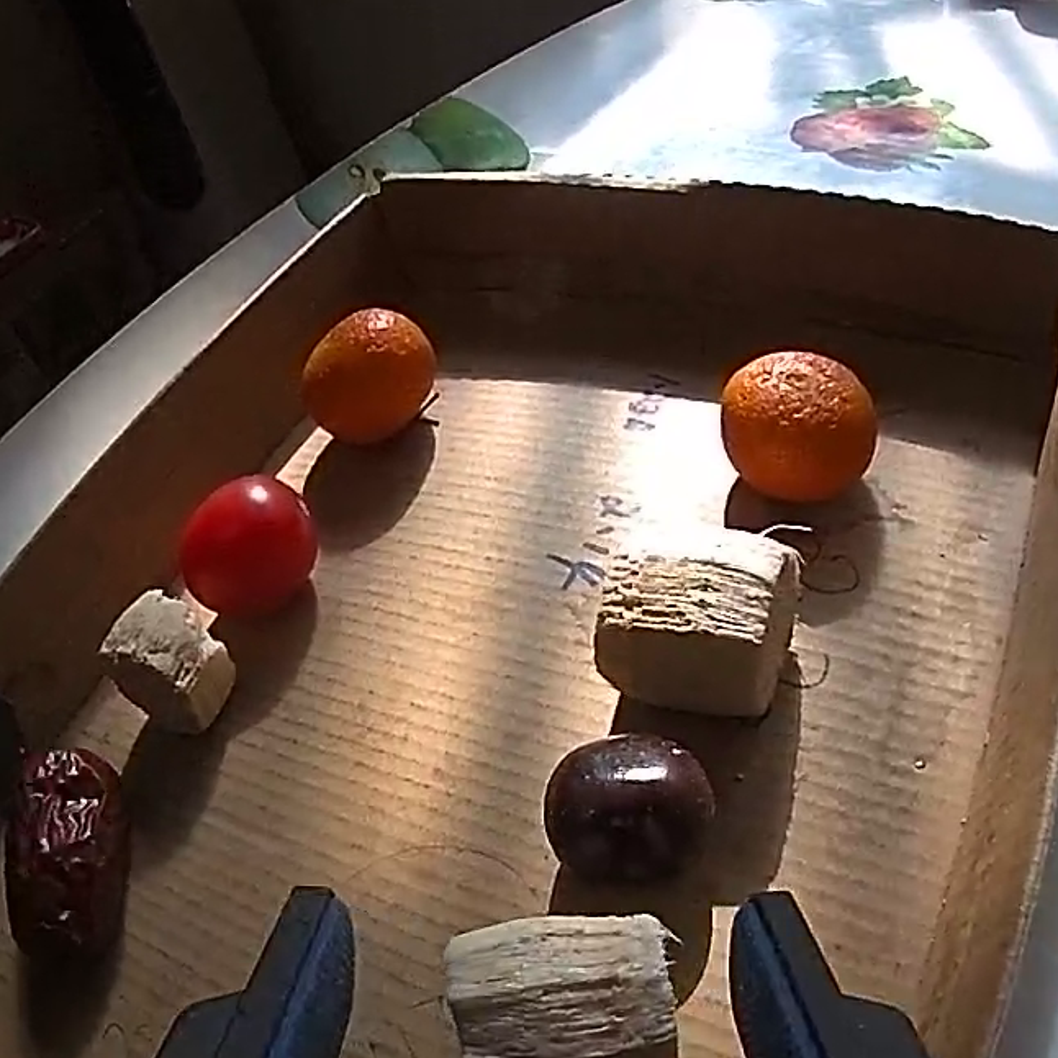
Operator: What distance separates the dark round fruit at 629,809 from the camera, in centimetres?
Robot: It's 15.3cm away.
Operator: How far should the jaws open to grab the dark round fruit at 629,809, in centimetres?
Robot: Just about 2.7cm.
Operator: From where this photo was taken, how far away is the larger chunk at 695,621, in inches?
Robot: Depth: 6.4in.
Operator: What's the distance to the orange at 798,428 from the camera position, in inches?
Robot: 7.6in.
